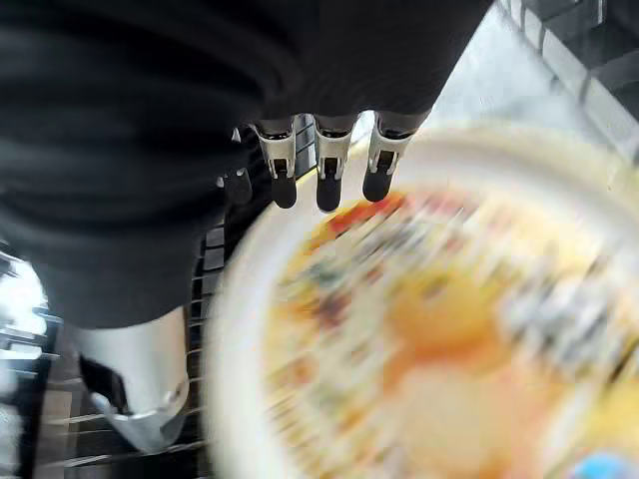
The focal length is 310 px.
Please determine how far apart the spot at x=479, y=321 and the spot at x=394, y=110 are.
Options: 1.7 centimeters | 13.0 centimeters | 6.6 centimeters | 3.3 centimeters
13.0 centimeters
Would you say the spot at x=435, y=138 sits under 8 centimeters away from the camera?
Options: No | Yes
No
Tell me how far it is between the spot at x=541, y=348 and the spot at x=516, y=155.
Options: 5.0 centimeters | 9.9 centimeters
9.9 centimeters
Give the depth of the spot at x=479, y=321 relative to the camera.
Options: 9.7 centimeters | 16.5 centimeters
16.5 centimeters
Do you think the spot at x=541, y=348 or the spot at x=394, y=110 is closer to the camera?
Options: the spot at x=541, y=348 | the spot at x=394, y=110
the spot at x=394, y=110
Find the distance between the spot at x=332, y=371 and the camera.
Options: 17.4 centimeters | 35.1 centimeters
17.4 centimeters
